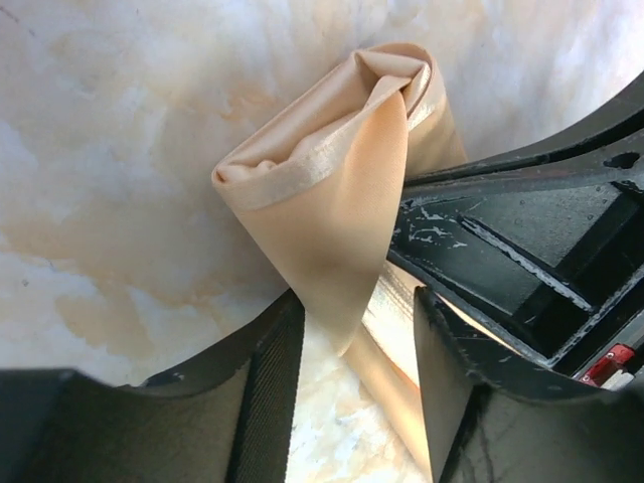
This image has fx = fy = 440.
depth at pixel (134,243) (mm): 121
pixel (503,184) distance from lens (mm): 124
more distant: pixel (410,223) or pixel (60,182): pixel (410,223)
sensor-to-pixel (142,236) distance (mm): 122
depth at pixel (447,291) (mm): 138
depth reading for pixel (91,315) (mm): 120
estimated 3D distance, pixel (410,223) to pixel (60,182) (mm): 93
